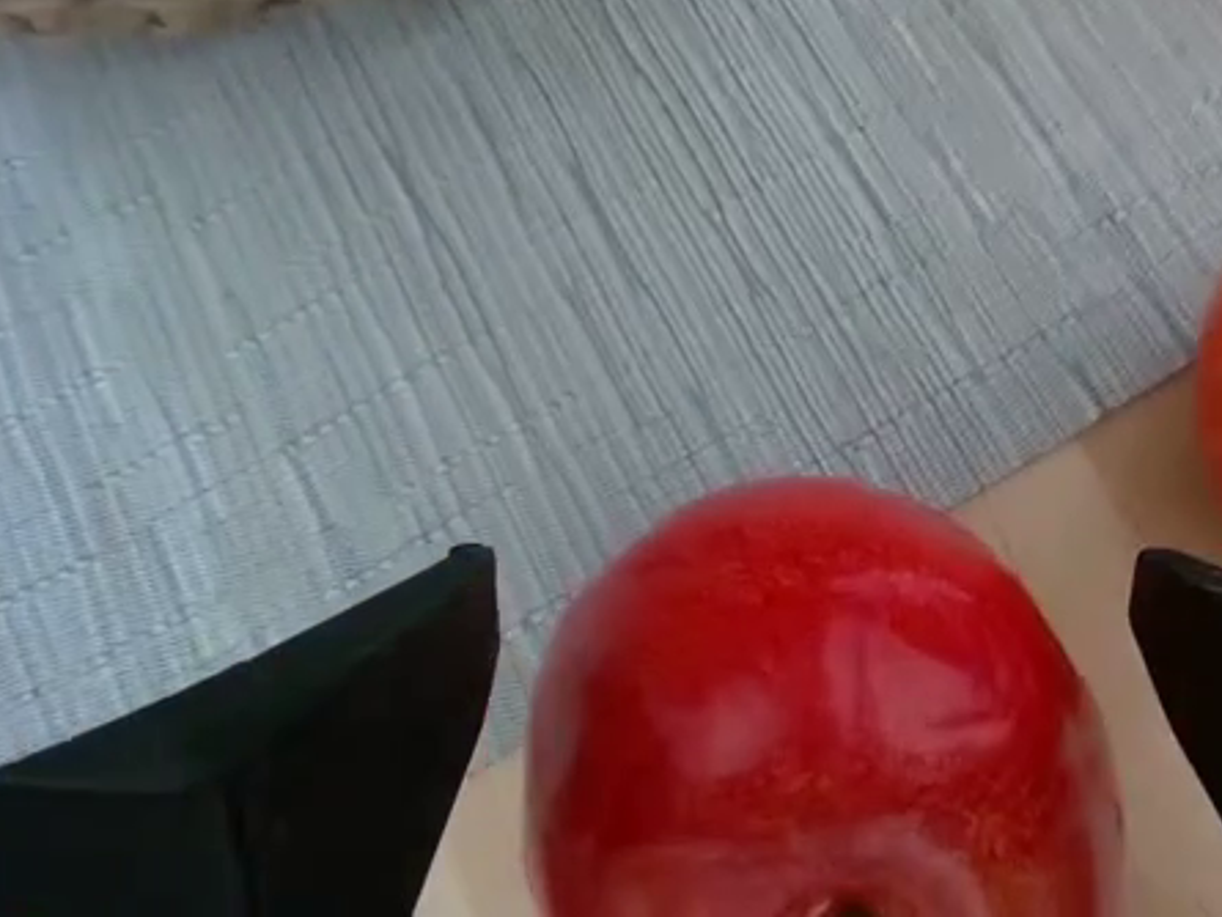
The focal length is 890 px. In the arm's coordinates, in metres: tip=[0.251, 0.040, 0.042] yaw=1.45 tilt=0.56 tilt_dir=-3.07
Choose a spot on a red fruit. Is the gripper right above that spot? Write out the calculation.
Red fruit: pixel (808, 698)
Where the gripper would land: (832, 579)
Error right in the image: about -0.002 m
Error up in the image: about -0.012 m
Image right, in the arm's axes = (cos(yaw), sin(yaw)) = (cos(1.45), sin(1.45)) = (0.121, 0.993)
Image up, in the arm's axes = (-sin(yaw), cos(yaw)) = (-0.993, 0.121)
Move = error right * image right + error up * image up = -0.002 * (0.121, 0.993) + (-0.012) * (-0.993, 0.121) = (0.012, -0.003) m
Goal = tip + move = (0.251, 0.040) + (0.012, -0.003) = (0.263, 0.037) m
Distance to move = sqrt(0.012^2 + (-0.003)^2) = 0.012 m
Lined up (within 0.02 m)? 0.012 < 0.02, so yes
